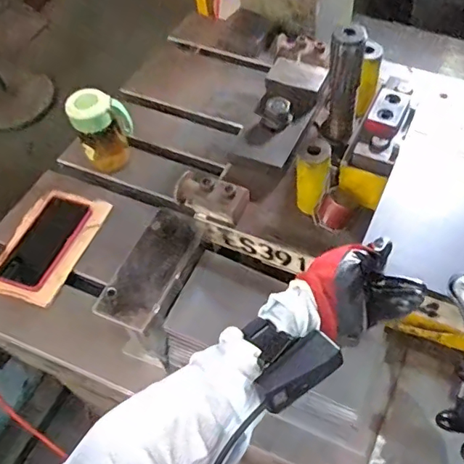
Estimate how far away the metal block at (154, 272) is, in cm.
60.7
